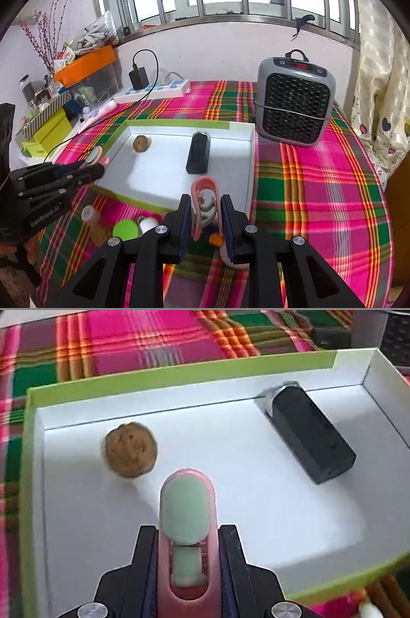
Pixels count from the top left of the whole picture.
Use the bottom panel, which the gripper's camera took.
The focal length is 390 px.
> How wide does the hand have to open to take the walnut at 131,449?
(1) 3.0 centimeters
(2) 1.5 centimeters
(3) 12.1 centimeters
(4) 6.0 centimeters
1
